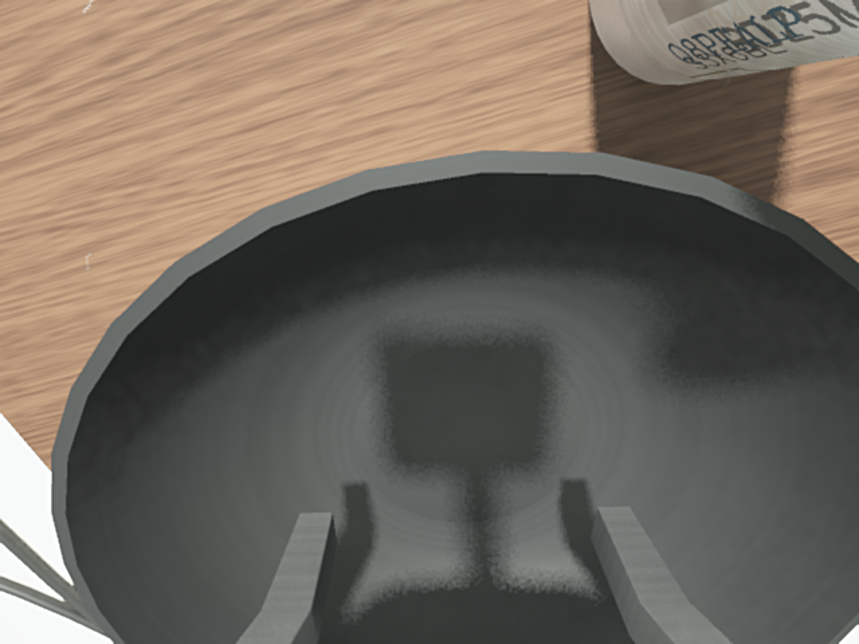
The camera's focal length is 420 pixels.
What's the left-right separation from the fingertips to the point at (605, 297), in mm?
right by 39 millimeters

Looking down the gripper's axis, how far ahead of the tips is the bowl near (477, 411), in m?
0.037 meters

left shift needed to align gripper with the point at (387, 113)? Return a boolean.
true

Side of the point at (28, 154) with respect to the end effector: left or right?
left

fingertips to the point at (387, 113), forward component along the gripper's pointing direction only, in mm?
43 millimeters

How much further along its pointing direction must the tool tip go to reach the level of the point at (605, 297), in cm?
2.6 centimeters

